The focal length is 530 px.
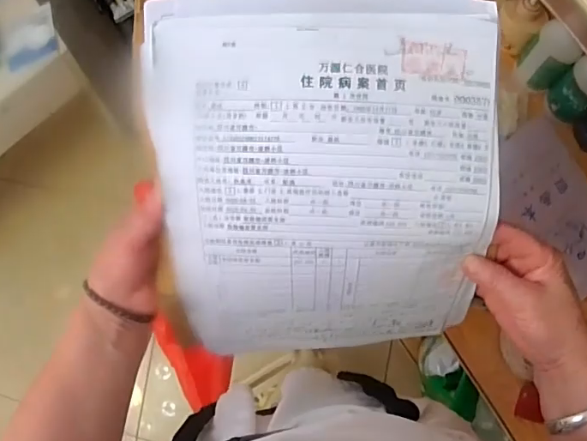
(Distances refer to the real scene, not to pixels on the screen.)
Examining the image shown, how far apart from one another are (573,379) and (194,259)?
0.28m

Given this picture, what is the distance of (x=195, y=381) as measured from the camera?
63.9 cm

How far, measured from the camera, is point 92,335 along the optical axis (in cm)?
36.2

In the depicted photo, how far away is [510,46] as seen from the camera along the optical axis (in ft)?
2.48

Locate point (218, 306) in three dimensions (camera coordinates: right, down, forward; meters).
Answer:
(-0.056, 0.064, 0.390)

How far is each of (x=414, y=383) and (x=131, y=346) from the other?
4.394 ft

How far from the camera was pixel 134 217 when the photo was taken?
1.204ft

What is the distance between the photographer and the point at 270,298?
0.39 metres

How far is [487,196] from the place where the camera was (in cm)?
32.2

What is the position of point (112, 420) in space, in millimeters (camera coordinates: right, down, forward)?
(-136, 147, 359)

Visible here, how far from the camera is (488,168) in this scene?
1.043 feet

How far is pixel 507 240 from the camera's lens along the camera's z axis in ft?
1.15

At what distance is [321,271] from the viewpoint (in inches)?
14.36

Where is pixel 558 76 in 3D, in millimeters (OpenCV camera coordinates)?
(382, -214, 682)
